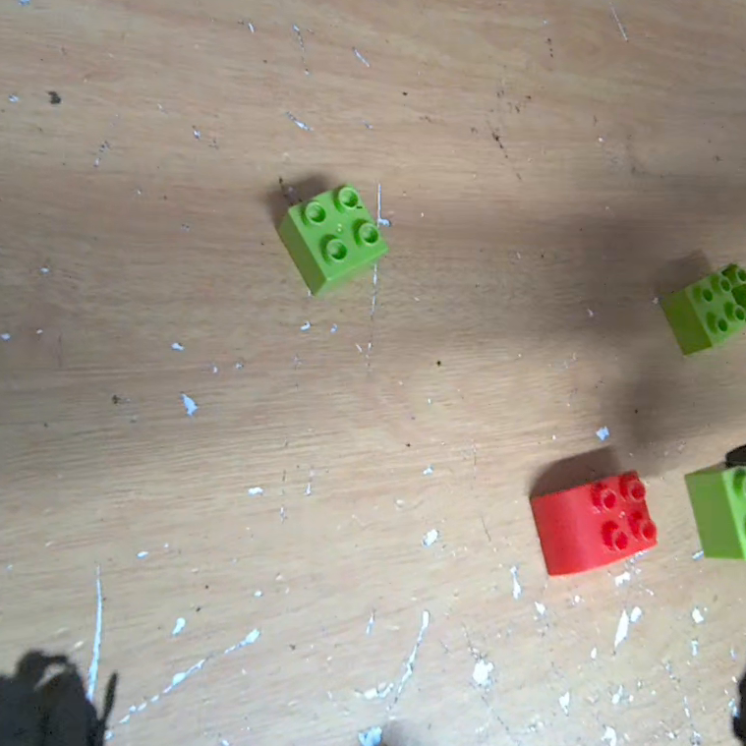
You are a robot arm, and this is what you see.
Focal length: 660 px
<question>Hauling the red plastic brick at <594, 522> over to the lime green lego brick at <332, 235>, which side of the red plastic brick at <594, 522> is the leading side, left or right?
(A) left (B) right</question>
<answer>(A) left</answer>
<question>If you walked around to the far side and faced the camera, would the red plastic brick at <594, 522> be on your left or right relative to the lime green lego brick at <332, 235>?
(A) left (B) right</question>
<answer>(A) left</answer>
